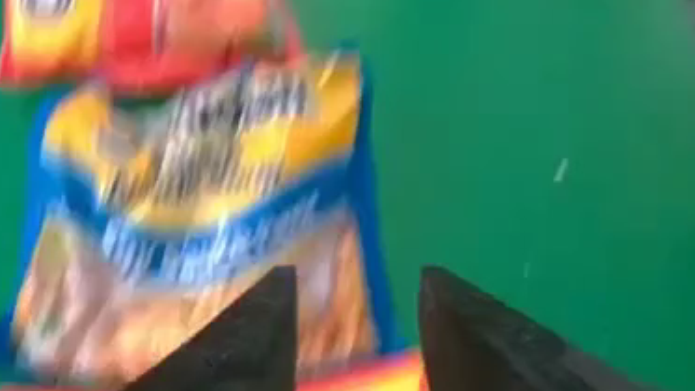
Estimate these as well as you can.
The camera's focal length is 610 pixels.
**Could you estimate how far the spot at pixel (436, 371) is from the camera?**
approx. 3.8 inches

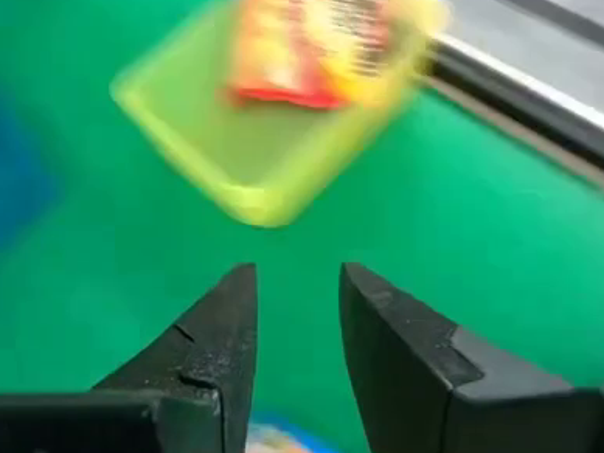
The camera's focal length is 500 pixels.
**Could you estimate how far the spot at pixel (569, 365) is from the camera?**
approx. 11.5 inches

